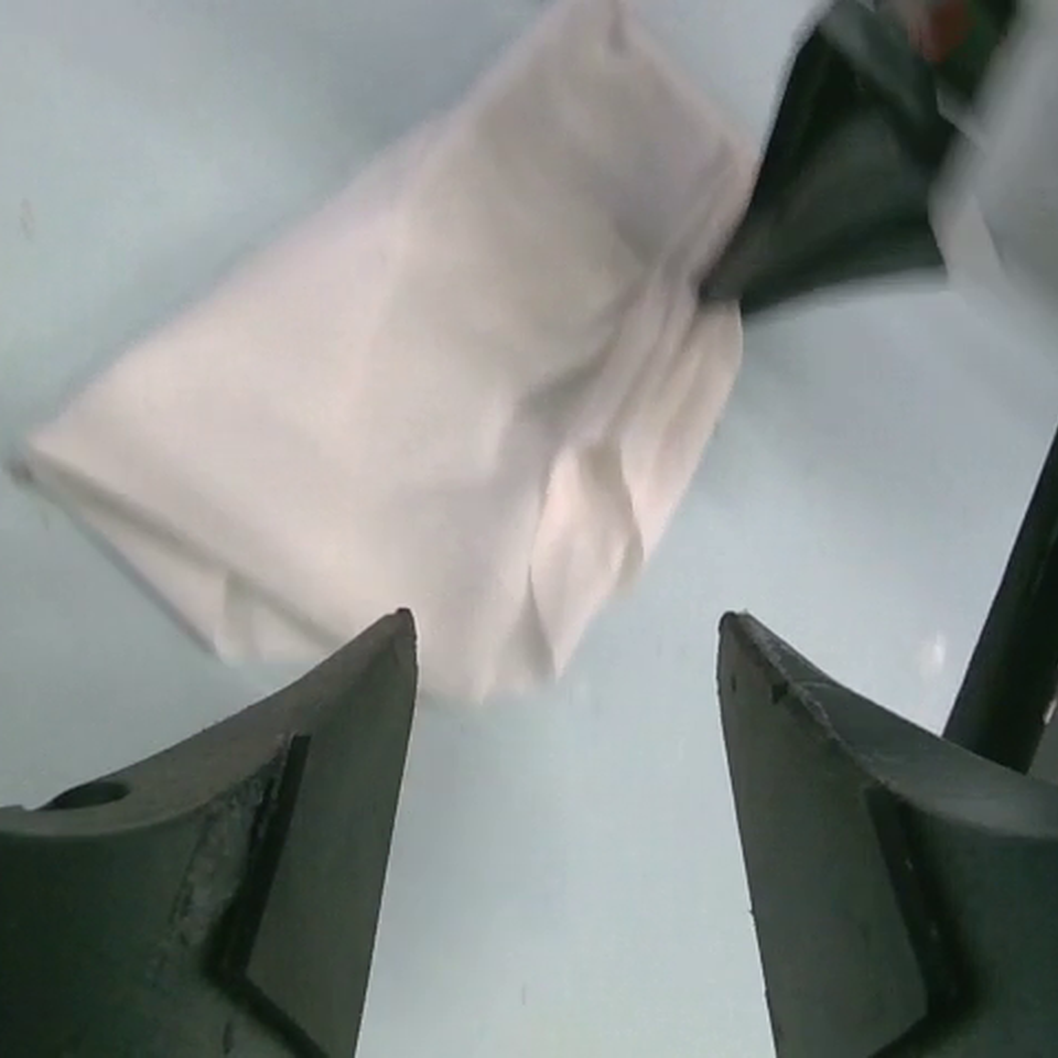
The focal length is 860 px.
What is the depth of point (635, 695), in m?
0.232
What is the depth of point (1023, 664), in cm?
31.0
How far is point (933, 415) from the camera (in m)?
0.300
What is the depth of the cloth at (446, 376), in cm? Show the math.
True span ~ 12.5 cm
Edge pixels: (310, 218), (625, 584)
Span in pixels = sqrt((625 - 310)**2 + (584 - 218)**2) = 483 px
Distance = focal length * true span / span in pixels = 860 * 12.5 / 483 = 22.3 cm
